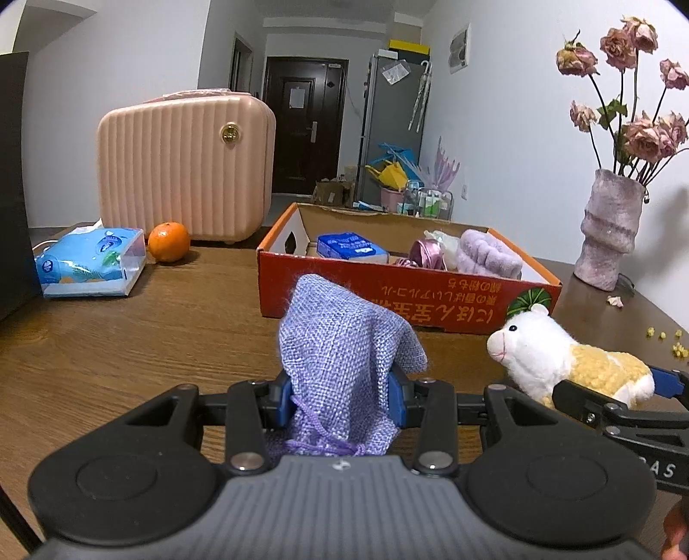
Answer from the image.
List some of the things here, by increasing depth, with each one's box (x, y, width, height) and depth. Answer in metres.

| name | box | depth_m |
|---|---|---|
| purple plush cloth | [268, 274, 159, 183] | 0.125 |
| blue tissue pack | [35, 228, 111, 69] | 0.295 |
| red cardboard box | [258, 203, 304, 131] | 0.312 |
| purple plush cloth | [456, 229, 67, 50] | 0.354 |
| blue small box | [317, 232, 72, 32] | 0.360 |
| pink ribbon roll | [395, 239, 52, 32] | 0.362 |
| orange fruit | [148, 222, 42, 41] | 0.401 |
| pink ribbed suitcase | [98, 90, 178, 153] | 0.423 |
| dried pink rose | [570, 101, 29, 31] | 0.452 |
| gray refrigerator | [355, 55, 69, 150] | 2.660 |

